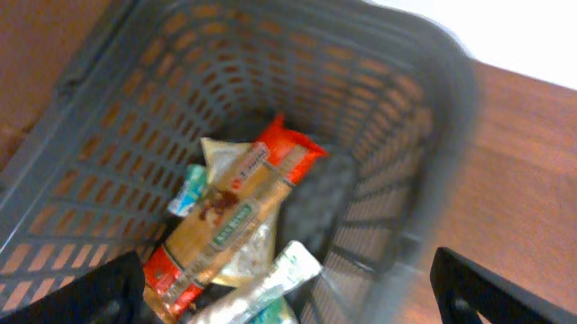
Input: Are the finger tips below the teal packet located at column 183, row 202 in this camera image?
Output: Yes.
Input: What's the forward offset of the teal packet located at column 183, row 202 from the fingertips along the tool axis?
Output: Close to 26.5 centimeters.
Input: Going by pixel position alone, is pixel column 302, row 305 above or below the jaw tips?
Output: Pixel column 302, row 305 appears below the jaw tips in the shot.
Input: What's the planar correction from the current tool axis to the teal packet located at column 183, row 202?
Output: Move the gripper 14.4 centimeters to the left and 15.4 centimeters down.
